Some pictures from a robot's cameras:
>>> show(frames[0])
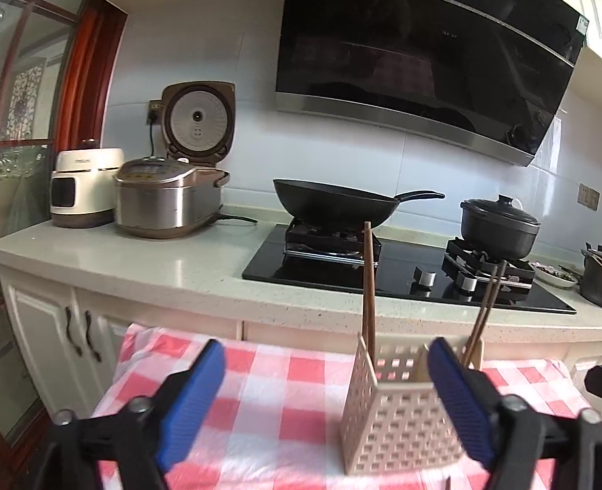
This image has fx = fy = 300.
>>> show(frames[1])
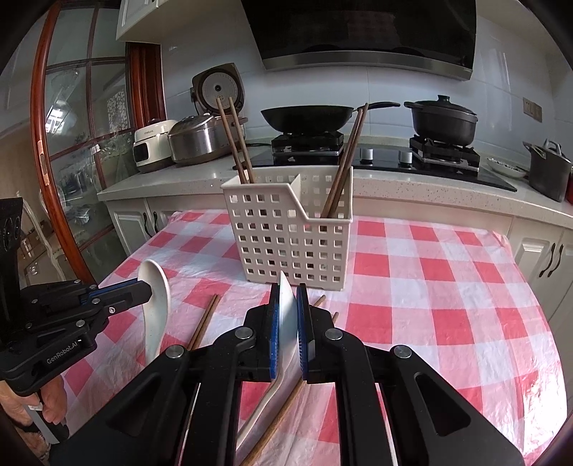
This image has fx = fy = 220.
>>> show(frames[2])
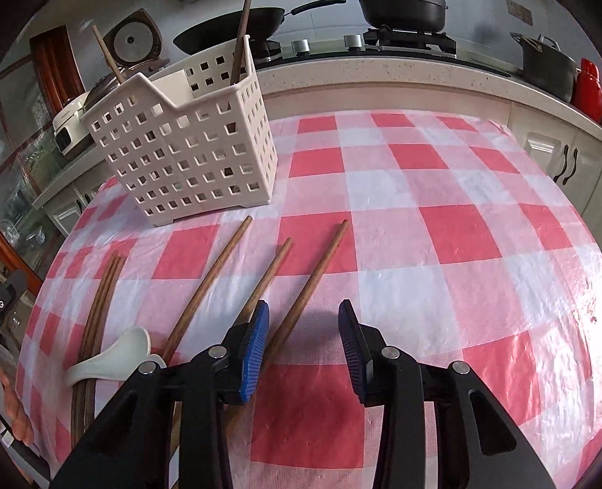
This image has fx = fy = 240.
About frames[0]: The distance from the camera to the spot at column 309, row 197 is 62.8 cm.
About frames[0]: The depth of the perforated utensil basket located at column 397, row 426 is 22.8 cm.
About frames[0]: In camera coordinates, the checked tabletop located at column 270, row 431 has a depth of 31.2 cm.
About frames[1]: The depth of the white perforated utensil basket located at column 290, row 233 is 25.7 cm.
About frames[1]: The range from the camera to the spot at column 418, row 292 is 26.3 cm.
